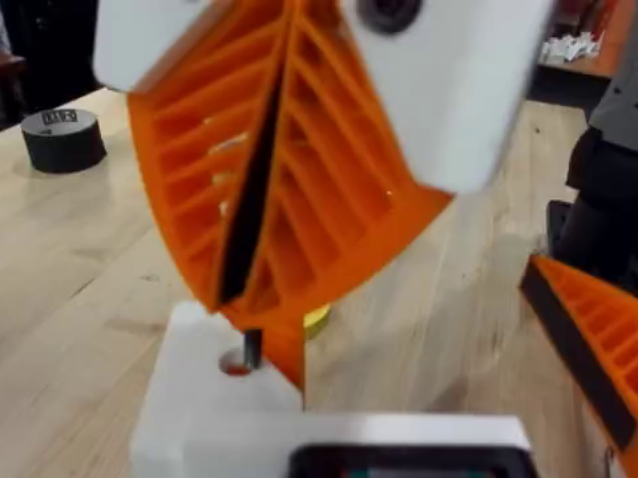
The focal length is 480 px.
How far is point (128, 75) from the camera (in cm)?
12.3
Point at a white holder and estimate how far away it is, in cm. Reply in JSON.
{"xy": [190, 397], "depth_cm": 11.3}
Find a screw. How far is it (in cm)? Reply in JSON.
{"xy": [253, 348], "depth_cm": 12.3}
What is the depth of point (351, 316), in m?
0.406
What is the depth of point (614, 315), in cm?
17.9
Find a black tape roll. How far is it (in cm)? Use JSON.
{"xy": [63, 137], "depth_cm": 55.5}
